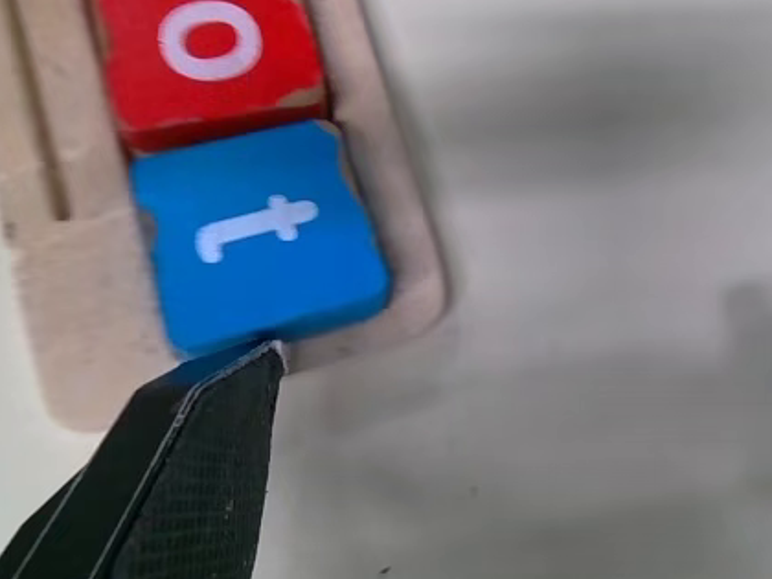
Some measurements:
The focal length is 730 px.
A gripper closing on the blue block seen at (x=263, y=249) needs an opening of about 0.031 metres.
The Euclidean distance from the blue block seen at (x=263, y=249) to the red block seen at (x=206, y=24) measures 0.040 metres.
